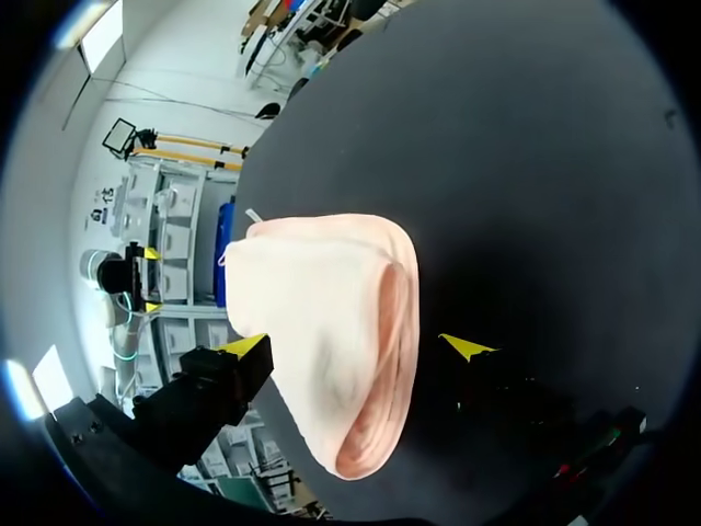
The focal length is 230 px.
Camera distance of pixel x=489, y=100 (m)? ~0.089 m
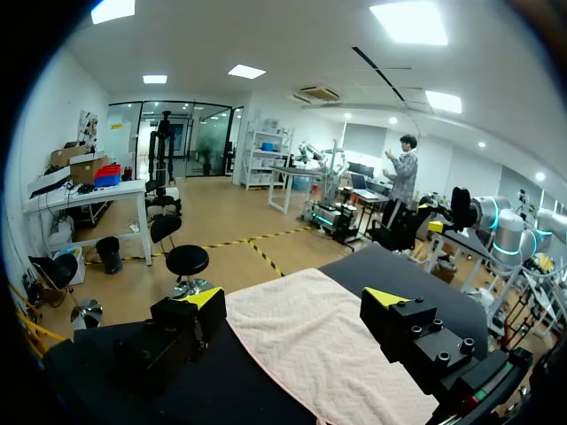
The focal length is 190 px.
Camera distance of pixel x=322, y=367 (m)? ~0.273 m
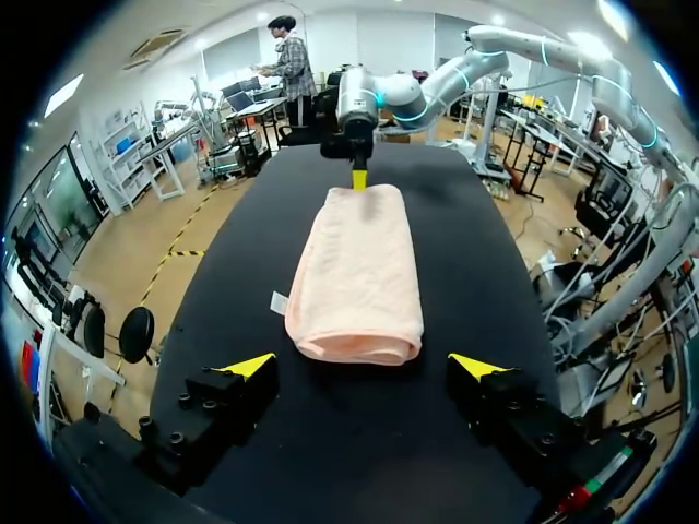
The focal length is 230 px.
Camera distance of pixel x=185, y=156 (m)? ~2.859 m
